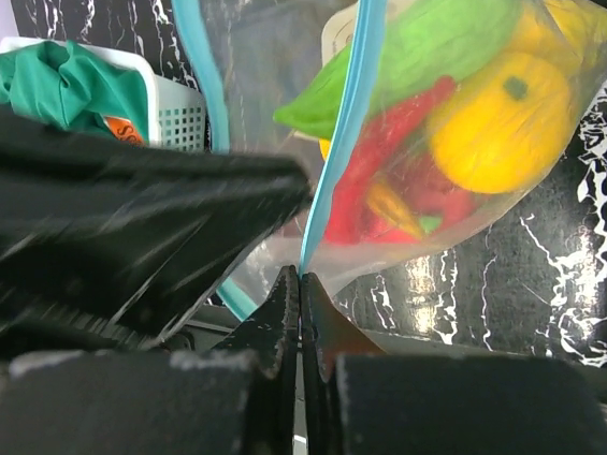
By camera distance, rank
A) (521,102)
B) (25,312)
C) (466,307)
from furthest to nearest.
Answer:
(466,307), (521,102), (25,312)

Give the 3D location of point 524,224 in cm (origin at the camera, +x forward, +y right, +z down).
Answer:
(33.4, 17.7, -0.2)

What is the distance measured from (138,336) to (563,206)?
311 mm

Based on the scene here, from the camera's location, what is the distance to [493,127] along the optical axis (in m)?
0.209

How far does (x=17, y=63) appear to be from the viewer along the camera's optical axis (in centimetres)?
43.2

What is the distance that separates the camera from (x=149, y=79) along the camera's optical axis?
400mm

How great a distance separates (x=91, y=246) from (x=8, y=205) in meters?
0.022

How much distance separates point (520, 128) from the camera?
0.210 metres

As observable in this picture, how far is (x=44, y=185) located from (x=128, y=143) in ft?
0.099

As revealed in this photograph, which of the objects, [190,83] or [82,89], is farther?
[190,83]

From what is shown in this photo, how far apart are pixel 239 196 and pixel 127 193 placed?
33 mm

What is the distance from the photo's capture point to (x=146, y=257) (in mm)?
128

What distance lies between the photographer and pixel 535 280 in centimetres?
33.9

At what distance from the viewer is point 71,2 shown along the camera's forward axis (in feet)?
2.052

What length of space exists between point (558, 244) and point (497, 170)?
151 millimetres

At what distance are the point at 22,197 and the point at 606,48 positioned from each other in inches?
12.91

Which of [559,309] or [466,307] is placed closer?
[559,309]

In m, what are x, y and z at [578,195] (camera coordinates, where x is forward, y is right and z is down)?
(0.308, 0.204, -0.024)

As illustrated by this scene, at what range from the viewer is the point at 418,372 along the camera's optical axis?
3.4 centimetres

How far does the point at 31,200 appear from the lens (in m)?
0.107

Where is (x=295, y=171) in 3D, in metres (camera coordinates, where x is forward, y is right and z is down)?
(0.145, -0.003, -0.019)

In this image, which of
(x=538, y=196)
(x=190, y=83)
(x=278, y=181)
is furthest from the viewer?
(x=190, y=83)
